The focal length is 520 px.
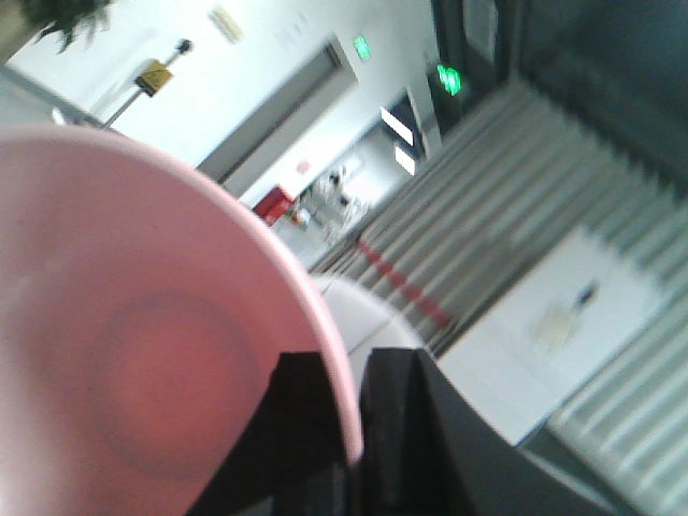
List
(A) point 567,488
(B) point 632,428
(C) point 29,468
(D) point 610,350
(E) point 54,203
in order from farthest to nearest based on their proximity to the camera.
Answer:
(B) point 632,428 → (D) point 610,350 → (C) point 29,468 → (E) point 54,203 → (A) point 567,488

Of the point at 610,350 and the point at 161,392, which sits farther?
the point at 610,350

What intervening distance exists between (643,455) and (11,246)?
9.908 feet

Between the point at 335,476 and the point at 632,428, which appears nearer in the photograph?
the point at 335,476

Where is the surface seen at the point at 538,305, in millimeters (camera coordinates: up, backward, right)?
(-280, -2499, 897)

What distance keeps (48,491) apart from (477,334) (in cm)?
250.1

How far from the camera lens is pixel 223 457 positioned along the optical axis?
15.6cm

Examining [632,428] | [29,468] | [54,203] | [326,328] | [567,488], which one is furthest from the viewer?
[632,428]

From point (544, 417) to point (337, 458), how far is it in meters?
2.563

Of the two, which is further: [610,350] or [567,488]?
[610,350]

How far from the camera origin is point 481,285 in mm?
2922

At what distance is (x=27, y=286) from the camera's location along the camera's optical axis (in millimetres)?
147

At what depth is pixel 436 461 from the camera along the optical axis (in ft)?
0.282

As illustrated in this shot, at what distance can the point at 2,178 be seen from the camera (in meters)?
0.119

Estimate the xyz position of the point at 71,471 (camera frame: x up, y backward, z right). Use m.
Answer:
(-0.065, -0.154, -0.080)

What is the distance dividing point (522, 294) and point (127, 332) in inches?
100.09

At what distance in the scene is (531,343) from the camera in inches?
96.74

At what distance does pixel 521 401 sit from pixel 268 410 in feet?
8.302

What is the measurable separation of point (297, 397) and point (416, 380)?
2.4 centimetres

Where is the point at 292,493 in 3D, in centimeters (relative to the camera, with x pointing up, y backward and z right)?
(-3.7, -7.8, -0.8)

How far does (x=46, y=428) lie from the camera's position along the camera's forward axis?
0.506ft

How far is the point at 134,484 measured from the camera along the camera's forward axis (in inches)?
6.07

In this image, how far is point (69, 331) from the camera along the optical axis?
0.157 metres
